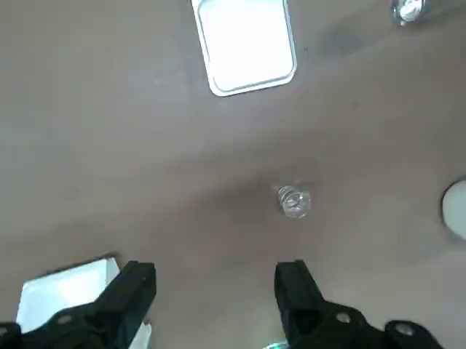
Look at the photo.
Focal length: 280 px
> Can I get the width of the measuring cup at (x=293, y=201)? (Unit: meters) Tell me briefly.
The width of the measuring cup at (x=293, y=201) is 0.066 m.
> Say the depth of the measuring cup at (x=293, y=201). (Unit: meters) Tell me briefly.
From the lens, the measuring cup at (x=293, y=201) is about 0.561 m away.
